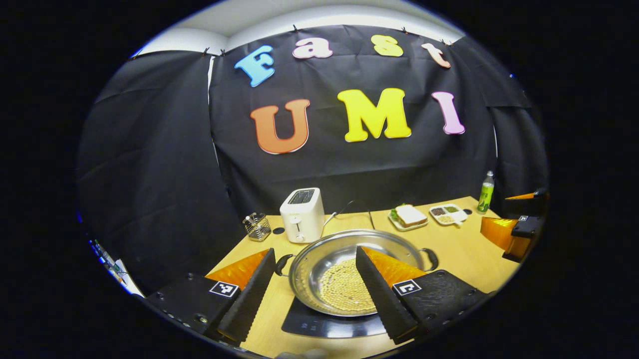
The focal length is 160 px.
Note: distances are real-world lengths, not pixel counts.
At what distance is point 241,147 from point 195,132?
292 mm

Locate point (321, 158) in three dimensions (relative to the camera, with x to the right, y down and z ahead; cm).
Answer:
(1.7, -12.5, 75.1)

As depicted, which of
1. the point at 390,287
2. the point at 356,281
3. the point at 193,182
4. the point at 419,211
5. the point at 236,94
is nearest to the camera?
the point at 390,287

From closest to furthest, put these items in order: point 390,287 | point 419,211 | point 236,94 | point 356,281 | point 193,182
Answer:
point 390,287, point 356,281, point 419,211, point 193,182, point 236,94

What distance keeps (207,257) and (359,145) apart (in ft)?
3.402

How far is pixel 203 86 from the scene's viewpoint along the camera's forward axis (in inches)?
23.13

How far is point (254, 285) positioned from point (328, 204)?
0.731 m

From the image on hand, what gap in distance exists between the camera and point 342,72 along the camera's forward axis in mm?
626

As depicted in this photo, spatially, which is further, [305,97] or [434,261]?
[305,97]

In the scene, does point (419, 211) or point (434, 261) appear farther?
point (419, 211)

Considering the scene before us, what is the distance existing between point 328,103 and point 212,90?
75.9 centimetres

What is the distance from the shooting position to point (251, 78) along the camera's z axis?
0.662 m

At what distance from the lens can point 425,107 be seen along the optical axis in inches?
23.97

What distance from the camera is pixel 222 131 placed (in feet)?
2.464

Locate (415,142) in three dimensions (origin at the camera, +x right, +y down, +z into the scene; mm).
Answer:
(488, -226, 669)

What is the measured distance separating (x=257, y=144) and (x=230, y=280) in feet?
2.579

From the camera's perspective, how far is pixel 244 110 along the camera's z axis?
0.715 metres

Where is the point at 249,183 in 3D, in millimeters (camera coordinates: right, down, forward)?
(-375, 8, 814)

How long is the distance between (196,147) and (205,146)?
5.6 centimetres

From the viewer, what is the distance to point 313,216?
1.661 ft

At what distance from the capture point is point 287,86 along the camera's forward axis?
670 millimetres

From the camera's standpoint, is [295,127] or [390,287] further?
[295,127]

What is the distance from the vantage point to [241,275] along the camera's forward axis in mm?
82
